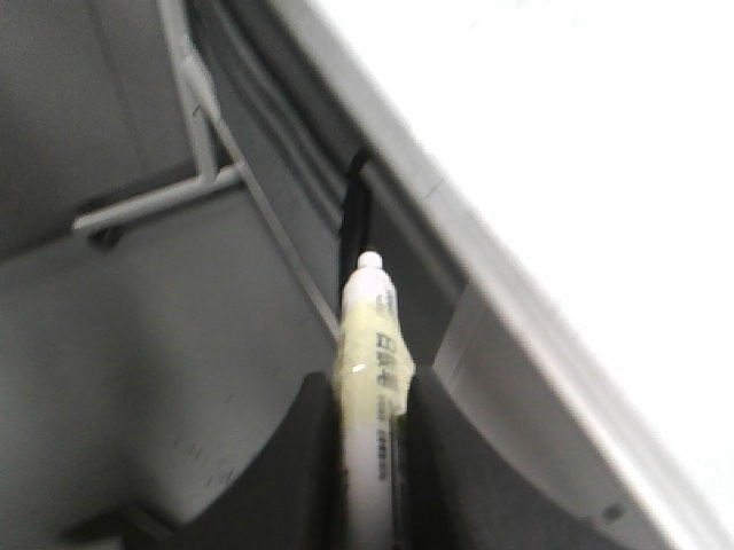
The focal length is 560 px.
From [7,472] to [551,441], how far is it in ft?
3.43

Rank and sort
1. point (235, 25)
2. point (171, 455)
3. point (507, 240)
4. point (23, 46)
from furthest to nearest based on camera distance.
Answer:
point (171, 455) → point (23, 46) → point (235, 25) → point (507, 240)

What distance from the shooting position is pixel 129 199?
4.165 feet

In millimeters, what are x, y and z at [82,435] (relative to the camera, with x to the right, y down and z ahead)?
(-543, 324, 1063)

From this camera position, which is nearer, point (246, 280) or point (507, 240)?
point (507, 240)

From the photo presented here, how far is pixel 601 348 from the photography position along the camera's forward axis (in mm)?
231

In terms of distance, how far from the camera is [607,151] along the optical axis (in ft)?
0.79

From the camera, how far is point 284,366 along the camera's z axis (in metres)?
1.17

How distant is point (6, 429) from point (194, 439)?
0.35m

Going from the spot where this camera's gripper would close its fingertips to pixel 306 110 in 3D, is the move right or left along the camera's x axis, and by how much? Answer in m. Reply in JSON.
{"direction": "left", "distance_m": 0.059}

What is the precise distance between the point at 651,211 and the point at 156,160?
116.7 cm

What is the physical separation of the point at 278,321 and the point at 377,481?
115.4cm

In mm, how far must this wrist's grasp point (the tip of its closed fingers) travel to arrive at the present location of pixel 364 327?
22

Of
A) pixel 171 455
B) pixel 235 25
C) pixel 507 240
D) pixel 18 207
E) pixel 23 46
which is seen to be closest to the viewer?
pixel 507 240

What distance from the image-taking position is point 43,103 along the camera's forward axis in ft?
3.23

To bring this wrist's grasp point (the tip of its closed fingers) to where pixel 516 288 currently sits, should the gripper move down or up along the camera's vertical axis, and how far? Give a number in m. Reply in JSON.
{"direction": "up", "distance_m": 0.021}

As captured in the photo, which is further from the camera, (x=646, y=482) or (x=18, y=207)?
(x=18, y=207)

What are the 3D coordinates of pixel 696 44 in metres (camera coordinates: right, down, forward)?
(0.131, -0.088, 0.228)

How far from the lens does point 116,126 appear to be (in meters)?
1.10

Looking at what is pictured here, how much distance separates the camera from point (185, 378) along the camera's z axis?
1.14 metres

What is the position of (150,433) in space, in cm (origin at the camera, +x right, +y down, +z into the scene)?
(-42.0, 32.4, 107.5)

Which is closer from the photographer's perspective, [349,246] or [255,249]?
[349,246]

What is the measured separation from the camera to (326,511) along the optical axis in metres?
0.09

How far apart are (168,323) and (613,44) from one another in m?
1.13

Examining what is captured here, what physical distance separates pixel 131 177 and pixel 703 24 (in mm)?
1195

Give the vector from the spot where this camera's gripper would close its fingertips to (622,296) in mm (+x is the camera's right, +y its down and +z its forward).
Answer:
(101, -18, 112)

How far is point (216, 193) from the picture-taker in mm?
1405
